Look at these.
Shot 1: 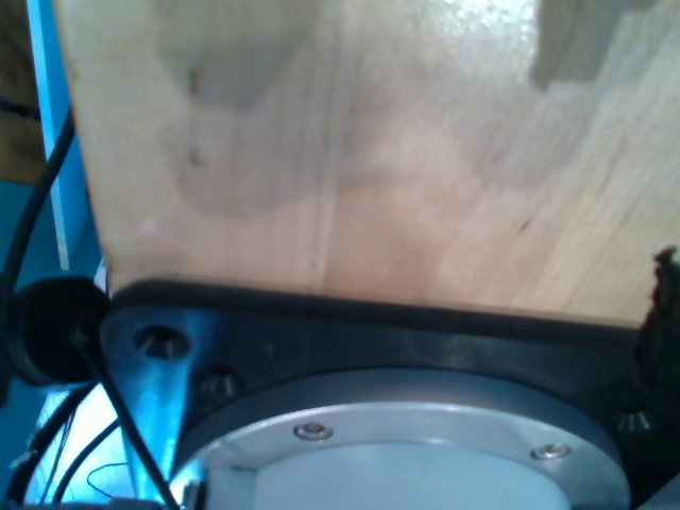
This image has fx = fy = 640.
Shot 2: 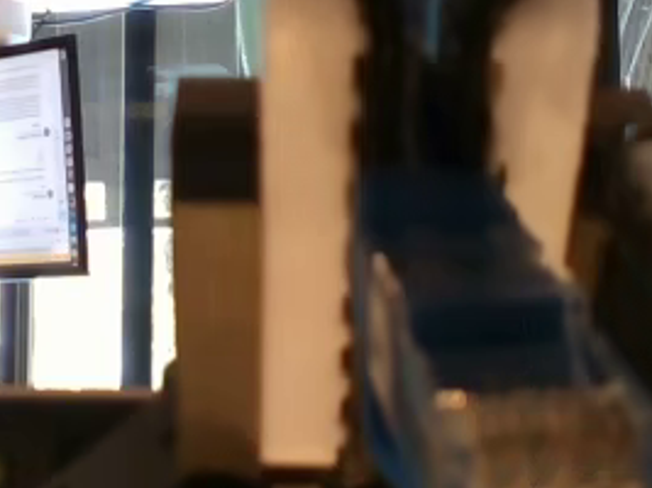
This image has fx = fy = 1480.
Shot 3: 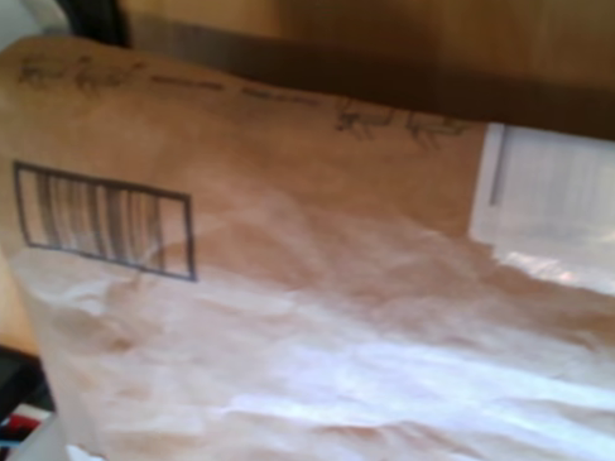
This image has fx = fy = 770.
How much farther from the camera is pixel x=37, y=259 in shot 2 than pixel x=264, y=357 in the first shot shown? 189.2 cm
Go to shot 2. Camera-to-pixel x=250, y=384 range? 10.7 cm
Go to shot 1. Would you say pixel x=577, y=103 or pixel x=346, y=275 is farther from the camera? Pixel x=346, y=275
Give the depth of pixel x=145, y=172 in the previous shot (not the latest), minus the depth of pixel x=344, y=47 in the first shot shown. 252.7 cm
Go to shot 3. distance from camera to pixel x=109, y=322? 33.7 cm
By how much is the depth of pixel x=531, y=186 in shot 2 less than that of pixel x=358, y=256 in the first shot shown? 2.5 cm
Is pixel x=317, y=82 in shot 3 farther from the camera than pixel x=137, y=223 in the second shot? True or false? False
